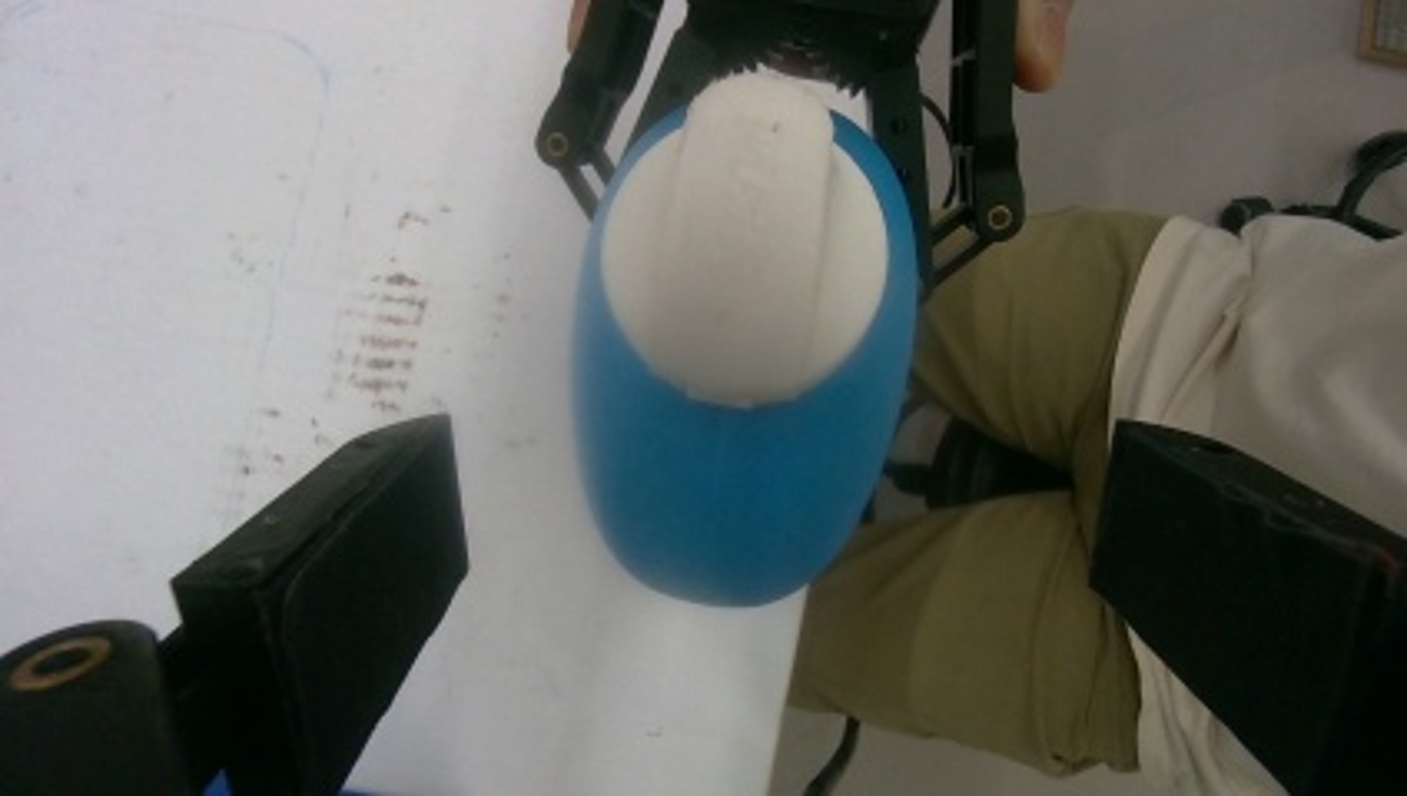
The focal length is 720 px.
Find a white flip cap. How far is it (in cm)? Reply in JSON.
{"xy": [744, 247], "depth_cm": 7.7}
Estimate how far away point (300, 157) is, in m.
0.381
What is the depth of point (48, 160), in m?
0.376
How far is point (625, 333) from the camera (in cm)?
8.9
